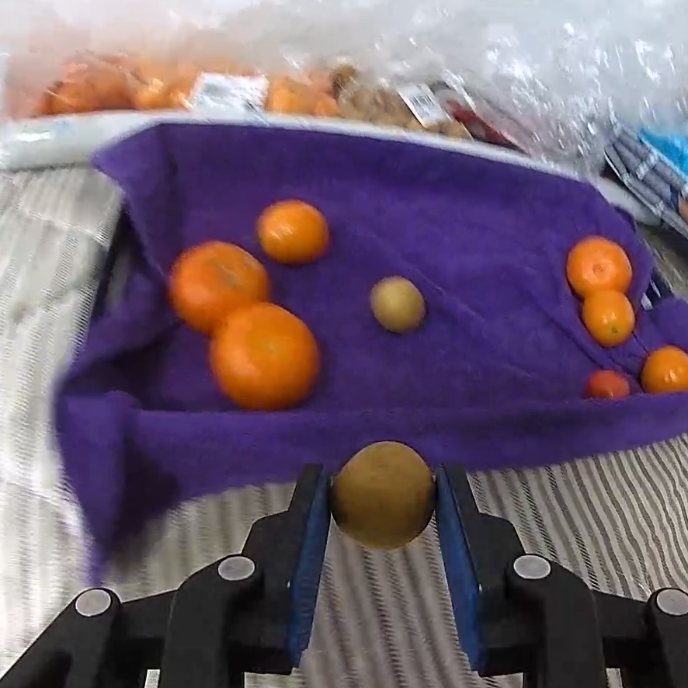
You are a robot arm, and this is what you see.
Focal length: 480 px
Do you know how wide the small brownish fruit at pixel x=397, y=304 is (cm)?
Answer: 2.4 cm
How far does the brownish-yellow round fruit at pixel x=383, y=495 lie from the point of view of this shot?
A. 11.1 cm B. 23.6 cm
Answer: A
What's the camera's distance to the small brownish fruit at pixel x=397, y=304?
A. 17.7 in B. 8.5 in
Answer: B
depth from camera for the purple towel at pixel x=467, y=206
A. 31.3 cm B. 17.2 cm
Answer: A
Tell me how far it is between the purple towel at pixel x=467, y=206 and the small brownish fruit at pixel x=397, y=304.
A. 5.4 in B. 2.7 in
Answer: A
